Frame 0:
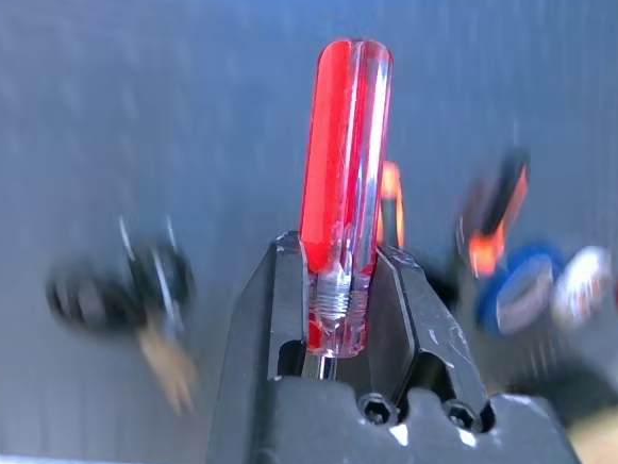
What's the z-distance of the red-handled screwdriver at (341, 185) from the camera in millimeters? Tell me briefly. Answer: About 120 mm.
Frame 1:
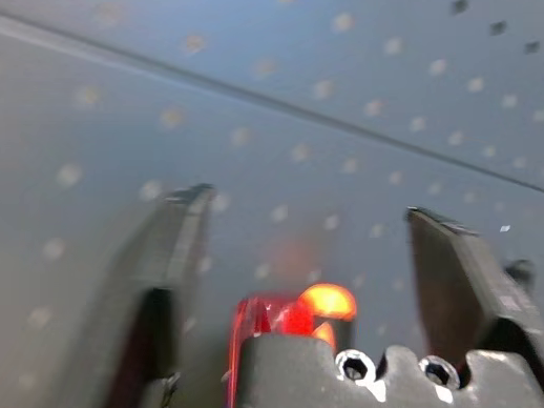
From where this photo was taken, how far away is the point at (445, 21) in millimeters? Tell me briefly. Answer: It's 170 mm away.
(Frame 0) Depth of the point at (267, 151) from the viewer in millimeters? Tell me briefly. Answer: 250 mm.
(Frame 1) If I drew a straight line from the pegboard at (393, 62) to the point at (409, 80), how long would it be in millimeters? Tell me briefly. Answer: It's about 11 mm.
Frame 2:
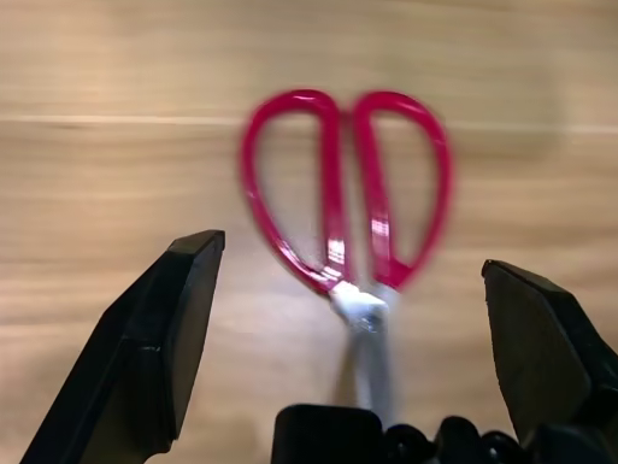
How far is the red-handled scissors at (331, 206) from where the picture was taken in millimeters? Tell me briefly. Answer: Depth: 185 mm.
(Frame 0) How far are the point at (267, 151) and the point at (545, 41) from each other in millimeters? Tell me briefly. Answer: 223 mm or so.
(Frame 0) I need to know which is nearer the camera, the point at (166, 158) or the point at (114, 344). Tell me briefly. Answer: It's the point at (166, 158).
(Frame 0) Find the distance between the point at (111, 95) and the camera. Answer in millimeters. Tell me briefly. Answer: I'd estimate 202 mm.
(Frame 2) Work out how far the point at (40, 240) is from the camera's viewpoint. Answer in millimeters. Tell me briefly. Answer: The depth is 173 mm.
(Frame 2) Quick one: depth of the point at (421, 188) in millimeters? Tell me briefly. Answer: 198 mm.
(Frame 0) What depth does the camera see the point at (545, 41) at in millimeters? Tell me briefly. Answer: Around 300 mm.
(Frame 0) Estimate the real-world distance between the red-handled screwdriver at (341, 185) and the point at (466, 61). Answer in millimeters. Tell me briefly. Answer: They're about 212 mm apart.
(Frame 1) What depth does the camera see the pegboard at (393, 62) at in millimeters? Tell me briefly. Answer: Depth: 165 mm.
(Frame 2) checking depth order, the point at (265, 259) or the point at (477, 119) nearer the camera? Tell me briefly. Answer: The point at (265, 259), it seems.
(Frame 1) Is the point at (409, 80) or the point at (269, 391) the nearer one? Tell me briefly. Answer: The nearer one is the point at (269, 391).
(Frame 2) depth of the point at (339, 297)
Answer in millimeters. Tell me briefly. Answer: Estimated at 179 mm.
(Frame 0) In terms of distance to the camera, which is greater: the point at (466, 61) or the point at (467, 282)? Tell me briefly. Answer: The point at (467, 282), it's more distant.
